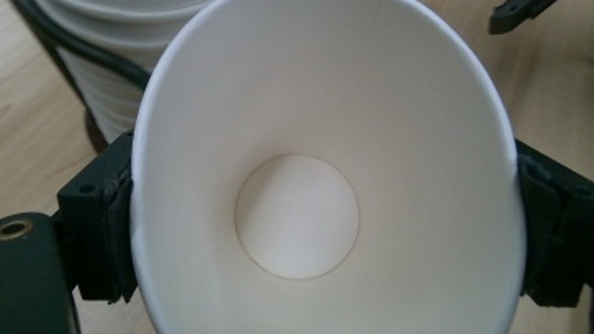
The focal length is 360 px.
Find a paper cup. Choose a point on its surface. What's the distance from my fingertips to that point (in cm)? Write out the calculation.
Where the fingertips would meet: pixel (304, 144), depth ~ 11.2 cm
Paper cup: pixel (319, 187), depth ~ 16.1 cm
Forward = object depth - fingertip depth = 16.1 - 11.2 = 4.9 cm
Right of the fingertips ~ 1.1 cm
Down from the fingertips ~ 2.0 cm
Total distance = sqrt(forward**2 + right**2 + down**2) = sqrt(4.9**2 + 1.1**2 + 2.0**2) = 5.4 cm
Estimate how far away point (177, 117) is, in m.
0.084
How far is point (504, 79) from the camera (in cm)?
33.9
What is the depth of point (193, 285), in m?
0.081
